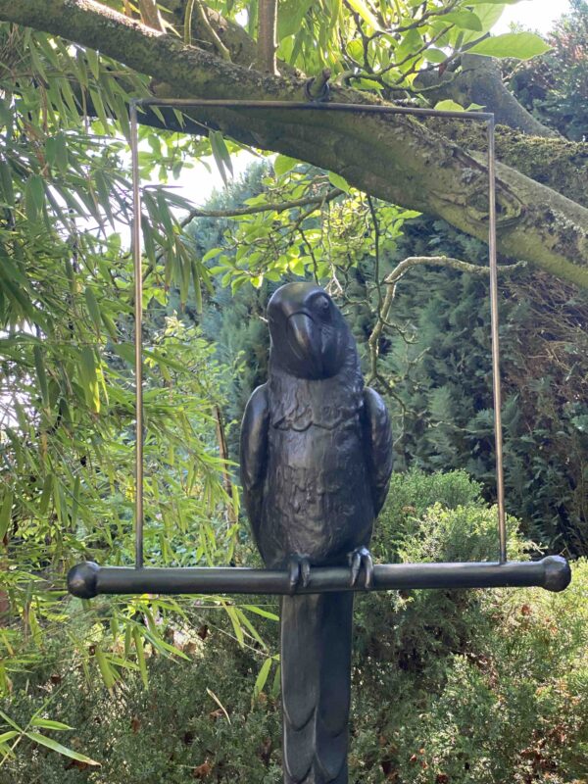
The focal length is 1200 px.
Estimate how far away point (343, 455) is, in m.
1.63
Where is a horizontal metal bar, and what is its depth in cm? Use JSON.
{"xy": [318, 579], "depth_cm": 152.4}
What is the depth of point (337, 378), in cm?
165.6
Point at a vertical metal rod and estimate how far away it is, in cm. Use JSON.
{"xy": [138, 332], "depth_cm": 152.6}
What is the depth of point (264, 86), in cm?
195.9
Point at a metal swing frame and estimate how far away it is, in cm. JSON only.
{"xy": [322, 576], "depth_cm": 152.9}
